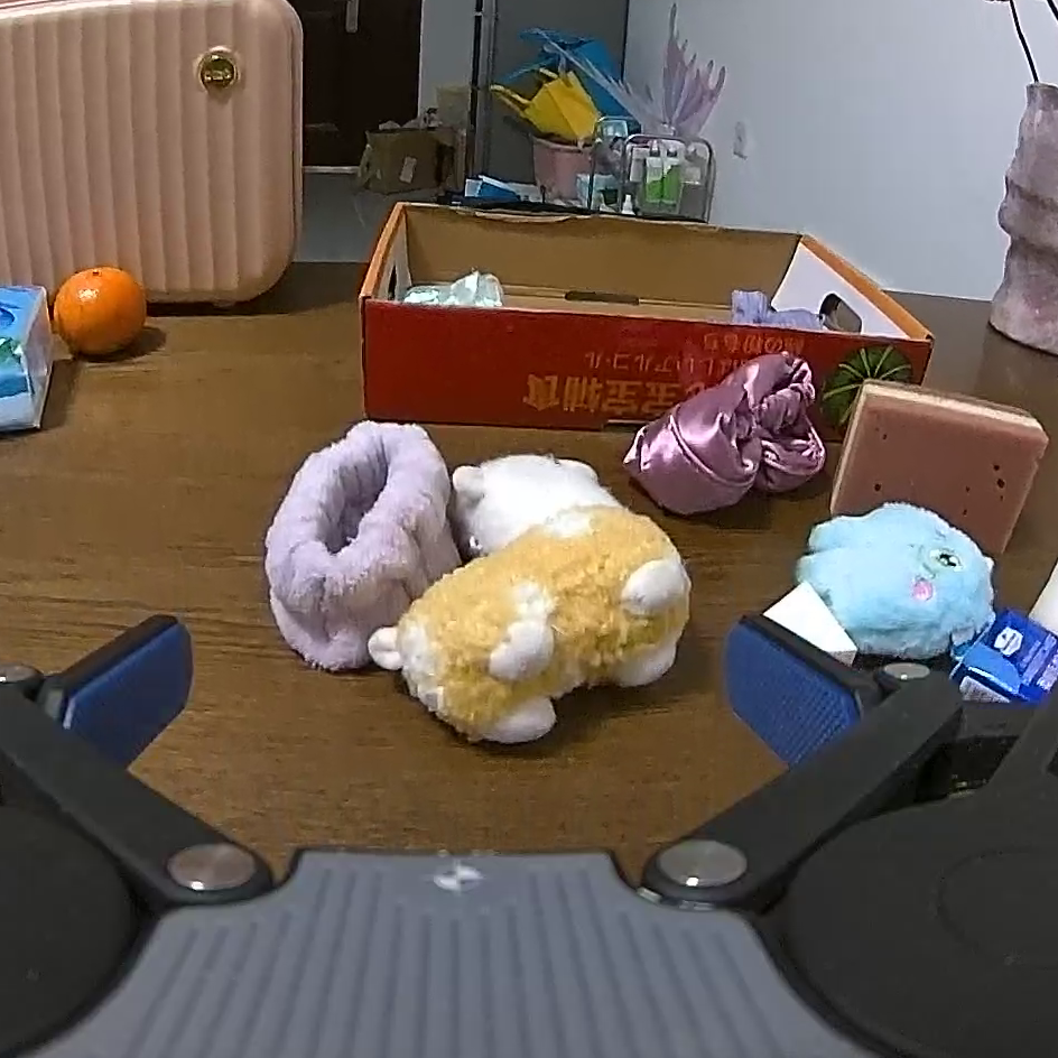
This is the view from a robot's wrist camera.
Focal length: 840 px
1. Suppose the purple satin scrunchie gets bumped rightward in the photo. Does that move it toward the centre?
No.
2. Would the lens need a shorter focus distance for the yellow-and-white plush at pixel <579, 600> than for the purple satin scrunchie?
Yes.
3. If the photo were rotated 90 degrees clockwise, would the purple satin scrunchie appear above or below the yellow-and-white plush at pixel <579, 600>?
Below.
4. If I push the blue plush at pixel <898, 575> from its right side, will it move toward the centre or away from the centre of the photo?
Toward the centre.
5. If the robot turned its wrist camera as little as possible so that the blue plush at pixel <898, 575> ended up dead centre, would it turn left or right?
Right.
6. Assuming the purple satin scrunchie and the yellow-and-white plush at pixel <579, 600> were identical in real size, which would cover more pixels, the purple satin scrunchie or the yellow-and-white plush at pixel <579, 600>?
The yellow-and-white plush.
